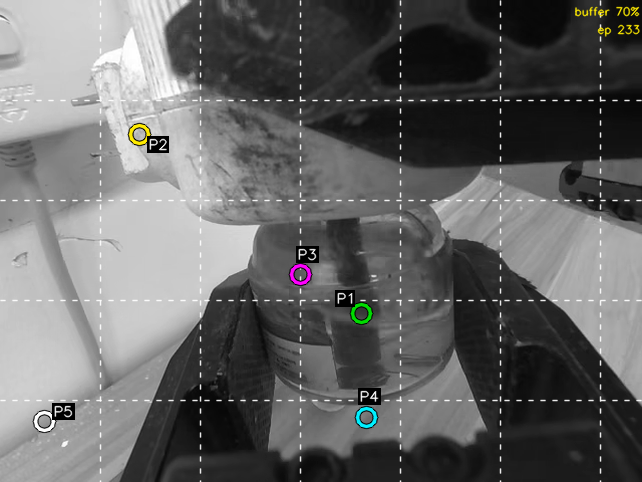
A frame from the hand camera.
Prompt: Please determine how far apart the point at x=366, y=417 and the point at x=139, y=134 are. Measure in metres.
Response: 0.204

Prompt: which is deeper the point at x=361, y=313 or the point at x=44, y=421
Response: point at x=44, y=421

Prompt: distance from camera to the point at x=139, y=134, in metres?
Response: 0.066

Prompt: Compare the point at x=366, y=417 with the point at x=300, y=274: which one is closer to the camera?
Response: point at x=300, y=274

